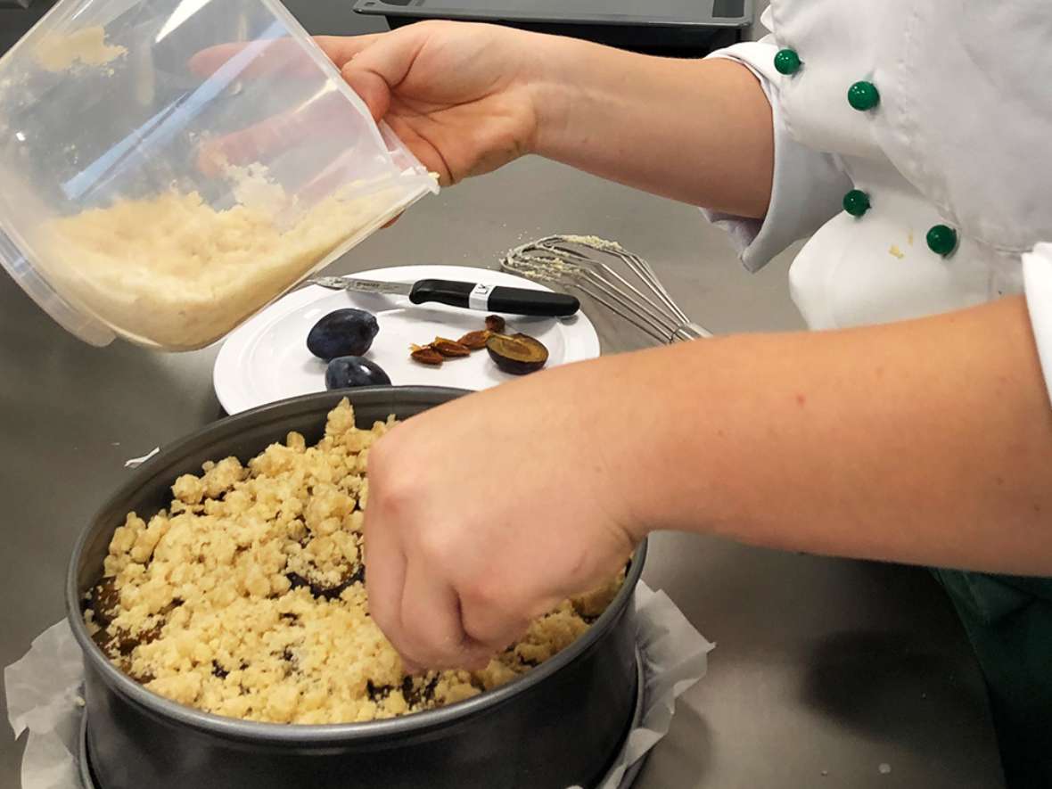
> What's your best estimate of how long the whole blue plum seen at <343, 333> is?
~4.8 cm
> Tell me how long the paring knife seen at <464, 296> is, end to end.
~18.3 cm
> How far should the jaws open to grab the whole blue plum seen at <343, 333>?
~3.1 cm
